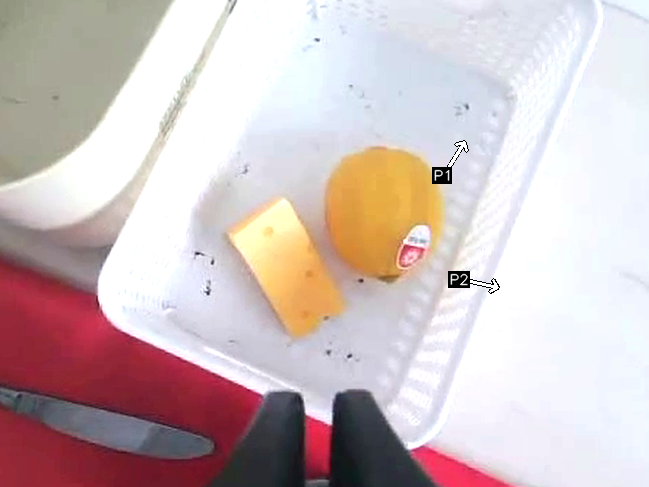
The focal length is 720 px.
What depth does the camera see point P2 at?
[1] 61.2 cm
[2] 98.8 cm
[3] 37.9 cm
3
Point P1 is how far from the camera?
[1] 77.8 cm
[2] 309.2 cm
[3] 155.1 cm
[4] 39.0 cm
4
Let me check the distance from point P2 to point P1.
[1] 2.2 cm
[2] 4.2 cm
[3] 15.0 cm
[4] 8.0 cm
4
